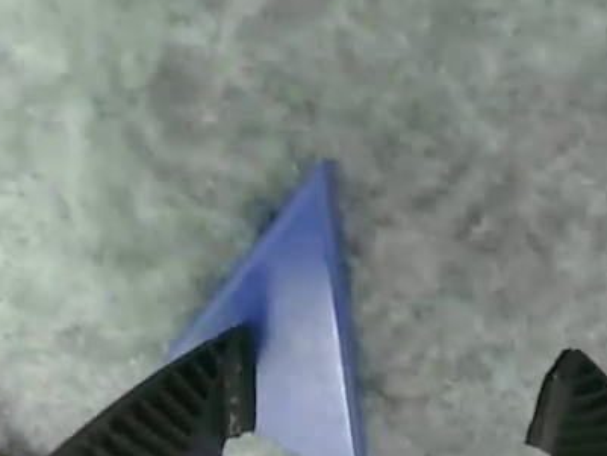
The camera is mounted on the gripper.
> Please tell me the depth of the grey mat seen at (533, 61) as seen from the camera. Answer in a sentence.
The grey mat seen at (533, 61) lies at roughly 10.8 cm from the camera.
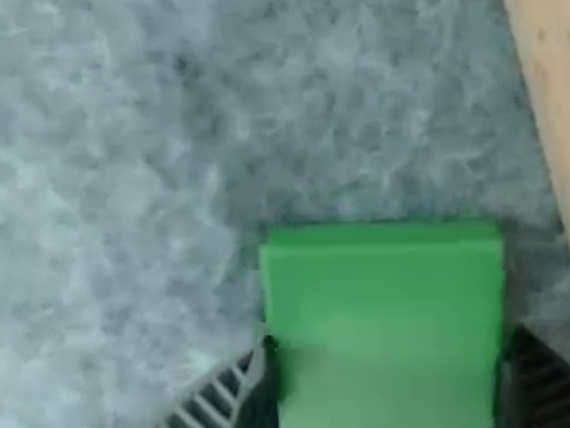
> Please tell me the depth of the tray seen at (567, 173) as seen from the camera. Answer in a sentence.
The tray seen at (567, 173) lies at roughly 9.6 cm from the camera.
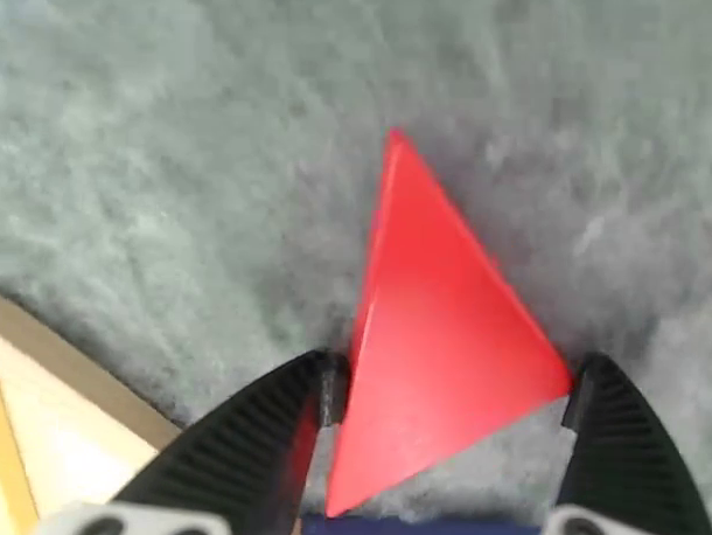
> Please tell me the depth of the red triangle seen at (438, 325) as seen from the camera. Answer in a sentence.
The red triangle seen at (438, 325) lies at roughly 10.4 cm from the camera.
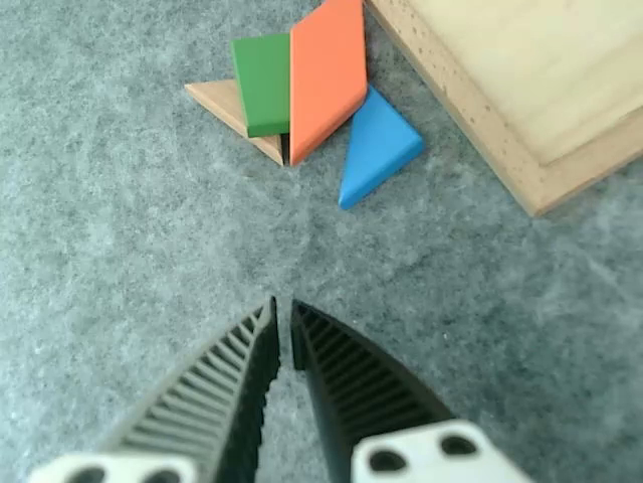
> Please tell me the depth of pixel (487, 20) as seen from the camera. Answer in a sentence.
Pixel (487, 20) lies at roughly 14.5 cm from the camera.
